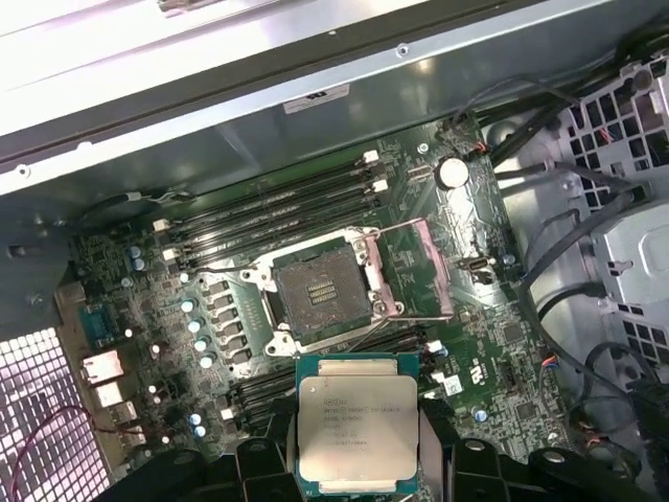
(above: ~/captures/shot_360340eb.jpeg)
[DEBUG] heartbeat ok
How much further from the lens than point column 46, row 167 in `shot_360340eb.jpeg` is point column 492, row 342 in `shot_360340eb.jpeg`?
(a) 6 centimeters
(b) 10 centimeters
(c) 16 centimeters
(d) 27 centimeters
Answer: (c) 16 centimeters
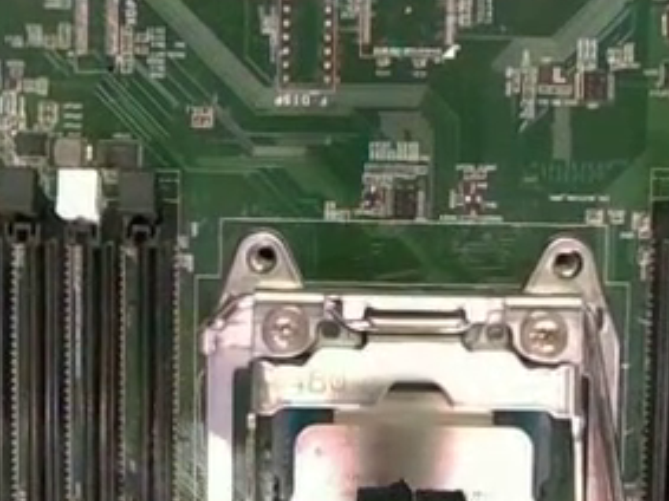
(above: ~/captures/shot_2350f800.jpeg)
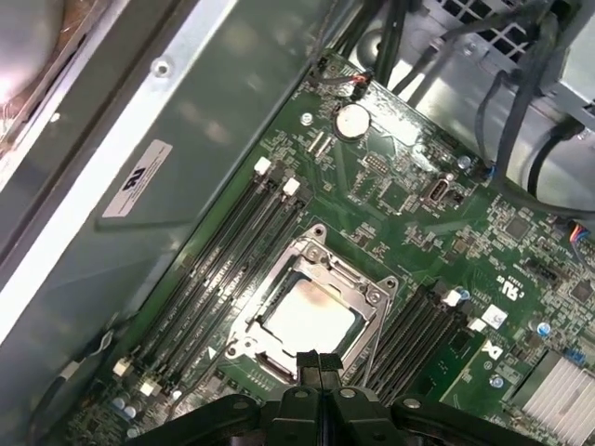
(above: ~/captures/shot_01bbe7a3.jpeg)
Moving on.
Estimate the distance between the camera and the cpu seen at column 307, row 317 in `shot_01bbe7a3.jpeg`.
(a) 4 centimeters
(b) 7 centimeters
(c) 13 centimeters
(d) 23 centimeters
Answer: (d) 23 centimeters
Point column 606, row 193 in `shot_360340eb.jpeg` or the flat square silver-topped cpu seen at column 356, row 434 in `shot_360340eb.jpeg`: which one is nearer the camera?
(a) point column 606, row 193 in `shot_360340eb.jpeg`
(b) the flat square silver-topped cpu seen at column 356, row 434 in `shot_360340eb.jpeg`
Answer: (b) the flat square silver-topped cpu seen at column 356, row 434 in `shot_360340eb.jpeg`
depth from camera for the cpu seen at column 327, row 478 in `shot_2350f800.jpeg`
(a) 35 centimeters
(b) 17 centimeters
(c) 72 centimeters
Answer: (b) 17 centimeters
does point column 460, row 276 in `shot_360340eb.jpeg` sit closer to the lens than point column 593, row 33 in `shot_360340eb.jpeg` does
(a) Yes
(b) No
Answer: (b) No
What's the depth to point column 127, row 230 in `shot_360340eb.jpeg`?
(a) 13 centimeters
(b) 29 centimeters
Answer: (b) 29 centimeters
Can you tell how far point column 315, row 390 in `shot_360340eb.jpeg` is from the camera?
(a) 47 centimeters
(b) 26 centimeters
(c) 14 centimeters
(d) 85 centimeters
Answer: (c) 14 centimeters
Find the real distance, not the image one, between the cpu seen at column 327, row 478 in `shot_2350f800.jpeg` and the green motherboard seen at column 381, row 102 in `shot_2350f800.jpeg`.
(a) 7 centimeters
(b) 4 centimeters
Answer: (a) 7 centimeters
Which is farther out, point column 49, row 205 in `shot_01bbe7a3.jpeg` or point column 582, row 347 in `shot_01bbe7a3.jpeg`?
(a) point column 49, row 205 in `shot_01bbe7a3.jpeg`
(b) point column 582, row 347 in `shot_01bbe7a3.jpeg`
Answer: (b) point column 582, row 347 in `shot_01bbe7a3.jpeg`
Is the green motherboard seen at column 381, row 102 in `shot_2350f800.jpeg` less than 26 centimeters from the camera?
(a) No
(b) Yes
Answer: (b) Yes
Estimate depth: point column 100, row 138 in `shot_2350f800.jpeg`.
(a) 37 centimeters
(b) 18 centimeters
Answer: (b) 18 centimeters
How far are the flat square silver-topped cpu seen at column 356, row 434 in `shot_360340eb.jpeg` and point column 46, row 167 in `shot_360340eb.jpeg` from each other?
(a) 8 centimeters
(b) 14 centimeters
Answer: (b) 14 centimeters
